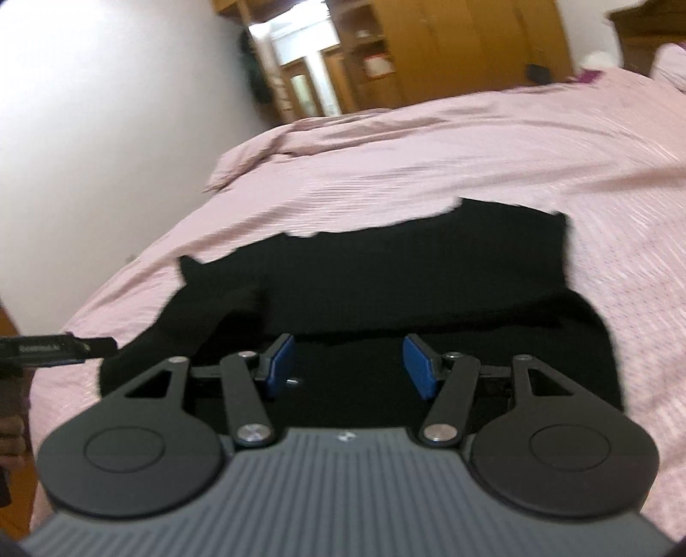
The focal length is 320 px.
In camera coordinates, point (204, 136) has a depth of 223cm.
The real-world distance between point (167, 149) and point (117, 172) is approximately 48cm.
The range from the camera to point (167, 149) is 187cm.
